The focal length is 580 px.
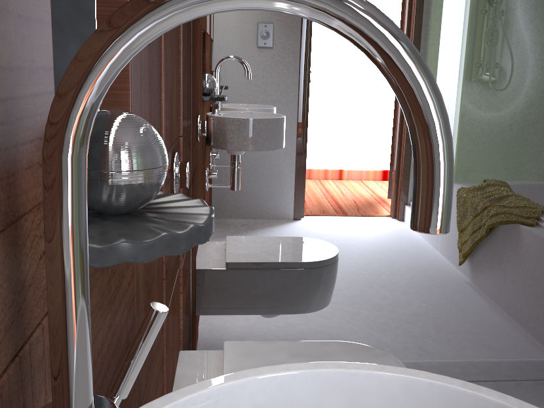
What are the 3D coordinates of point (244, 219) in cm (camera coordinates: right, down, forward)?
(-8, 5, 173)

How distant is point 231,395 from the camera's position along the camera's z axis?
19.2 inches

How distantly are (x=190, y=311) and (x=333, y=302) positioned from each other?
44 cm

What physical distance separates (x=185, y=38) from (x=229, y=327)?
884mm

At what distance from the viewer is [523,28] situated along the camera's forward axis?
65.0 inches

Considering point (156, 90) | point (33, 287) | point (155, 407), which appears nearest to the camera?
point (33, 287)

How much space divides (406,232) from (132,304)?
3.86 feet

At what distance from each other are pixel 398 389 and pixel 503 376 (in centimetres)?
161

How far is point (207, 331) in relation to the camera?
1802 mm

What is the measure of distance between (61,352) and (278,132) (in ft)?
4.70

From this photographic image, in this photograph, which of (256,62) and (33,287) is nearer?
(33,287)

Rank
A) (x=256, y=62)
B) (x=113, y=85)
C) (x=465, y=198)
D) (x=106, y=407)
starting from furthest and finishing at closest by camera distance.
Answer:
(x=465, y=198), (x=256, y=62), (x=113, y=85), (x=106, y=407)

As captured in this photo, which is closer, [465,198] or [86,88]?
[86,88]

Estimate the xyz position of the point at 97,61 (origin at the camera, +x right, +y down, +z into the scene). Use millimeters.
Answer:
(-73, -60, 243)

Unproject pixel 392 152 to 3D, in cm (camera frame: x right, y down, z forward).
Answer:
(36, -15, 171)

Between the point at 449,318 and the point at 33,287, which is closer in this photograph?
the point at 33,287

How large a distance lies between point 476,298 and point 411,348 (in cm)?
26

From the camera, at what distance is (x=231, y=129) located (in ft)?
5.45

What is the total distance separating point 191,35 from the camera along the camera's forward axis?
1594 mm

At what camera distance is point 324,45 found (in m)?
1.62

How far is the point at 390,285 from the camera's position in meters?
1.81

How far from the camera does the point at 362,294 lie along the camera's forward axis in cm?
181

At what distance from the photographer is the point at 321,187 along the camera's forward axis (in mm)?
1721
